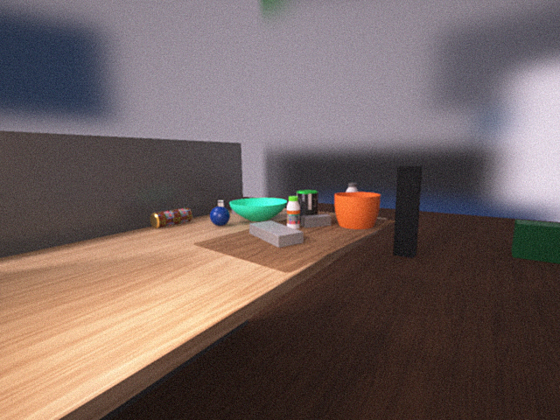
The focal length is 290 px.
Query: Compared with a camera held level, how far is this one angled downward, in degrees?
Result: 10
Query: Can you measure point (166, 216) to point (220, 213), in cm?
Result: 18.1
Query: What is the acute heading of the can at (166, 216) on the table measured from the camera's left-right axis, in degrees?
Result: 52
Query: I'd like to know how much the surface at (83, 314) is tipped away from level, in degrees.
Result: 0
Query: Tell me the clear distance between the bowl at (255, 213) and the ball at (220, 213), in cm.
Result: 2.6
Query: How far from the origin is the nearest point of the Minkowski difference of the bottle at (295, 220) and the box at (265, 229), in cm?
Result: 5.5
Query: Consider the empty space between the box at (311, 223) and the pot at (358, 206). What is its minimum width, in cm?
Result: 1.7
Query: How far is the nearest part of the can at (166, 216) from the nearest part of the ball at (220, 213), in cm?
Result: 9.3
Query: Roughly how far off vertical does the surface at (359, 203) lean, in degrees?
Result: 2
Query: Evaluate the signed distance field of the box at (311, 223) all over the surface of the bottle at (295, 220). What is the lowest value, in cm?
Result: 1.1
